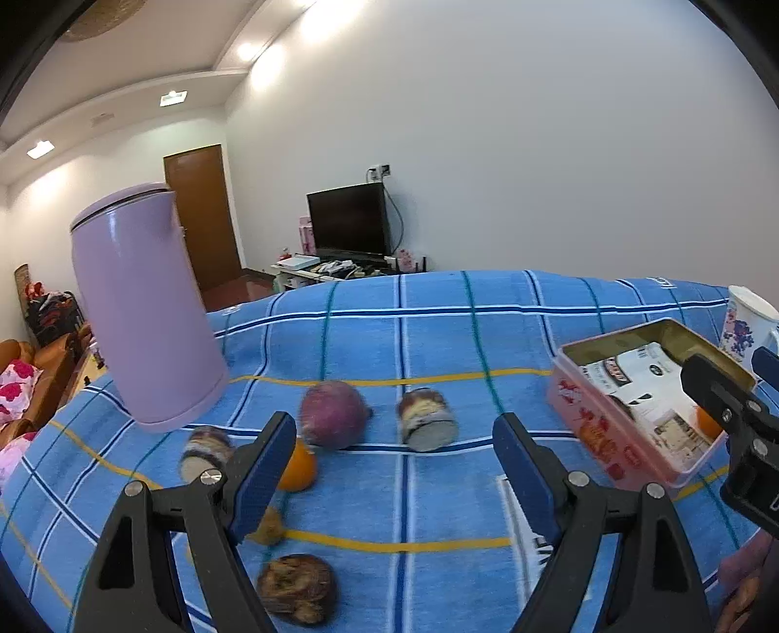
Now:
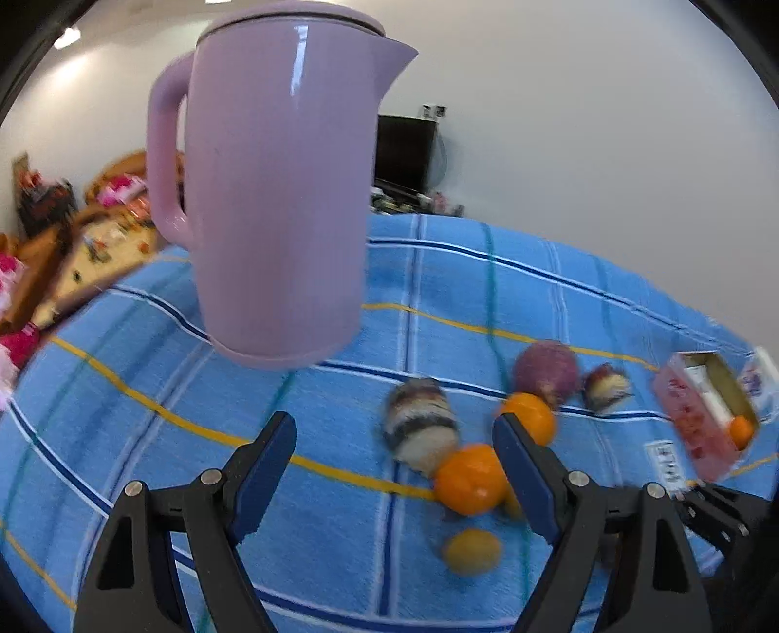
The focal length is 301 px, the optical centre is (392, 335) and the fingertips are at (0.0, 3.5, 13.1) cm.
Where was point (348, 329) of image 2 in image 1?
[207, 400]
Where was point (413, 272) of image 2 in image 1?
[265, 346]
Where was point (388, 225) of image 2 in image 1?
[250, 311]
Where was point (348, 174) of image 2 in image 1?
[170, 295]
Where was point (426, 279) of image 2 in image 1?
[273, 349]
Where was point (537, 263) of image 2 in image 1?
[380, 303]
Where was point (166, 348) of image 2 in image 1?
[108, 422]
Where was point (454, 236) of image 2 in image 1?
[299, 304]
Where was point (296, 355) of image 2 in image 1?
[167, 420]
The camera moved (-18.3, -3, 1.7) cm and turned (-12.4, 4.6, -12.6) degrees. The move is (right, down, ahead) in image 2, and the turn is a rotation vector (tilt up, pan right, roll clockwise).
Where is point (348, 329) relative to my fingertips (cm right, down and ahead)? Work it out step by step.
Match in image 1: (207, 400)
Lens distortion: too large to triangulate
Depth by eye ≈ 22.2 cm
Right of the camera = (x - centre x) · depth / focal length = (348 - 392) · 22.2 / 301 = -3.2 cm
Down from the camera = (y - centre y) · depth / focal length = (329 - 335) · 22.2 / 301 = -0.4 cm
From the fingertips = (right, down, depth) - fingertips = (-3.2, -0.4, 22.2) - (0.0, 3.5, 13.1) = (-3.2, -3.9, 9.1) cm
Between the fingers? no
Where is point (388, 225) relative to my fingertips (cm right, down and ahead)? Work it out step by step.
Match in image 1: (250, 311)
Lens distortion: too large to triangulate
Depth by eye ≈ 30.6 cm
Right of the camera ≈ -0.4 cm
Down from the camera ≈ -11.8 cm
From the fingertips = (right, down, depth) - fingertips = (-0.4, -11.8, 30.6) - (0.0, 3.5, 13.1) = (-0.4, -15.3, 17.5) cm
Between the fingers? no
